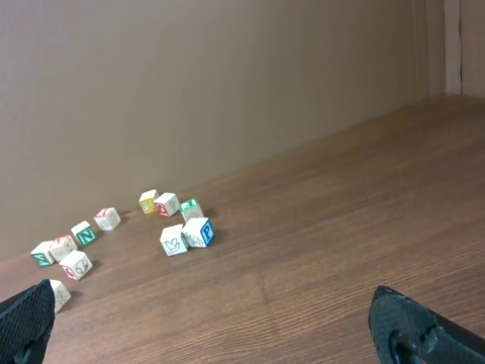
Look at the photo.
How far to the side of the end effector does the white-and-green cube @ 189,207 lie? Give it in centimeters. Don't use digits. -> Left by four centimetres.
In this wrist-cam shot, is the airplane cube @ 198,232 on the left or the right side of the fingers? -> Left.
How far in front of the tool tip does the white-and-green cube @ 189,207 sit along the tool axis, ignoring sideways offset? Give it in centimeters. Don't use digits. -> Thirty-seven centimetres.
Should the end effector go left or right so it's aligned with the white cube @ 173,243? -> Left.
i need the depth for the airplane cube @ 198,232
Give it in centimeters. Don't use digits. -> Forty-four centimetres.
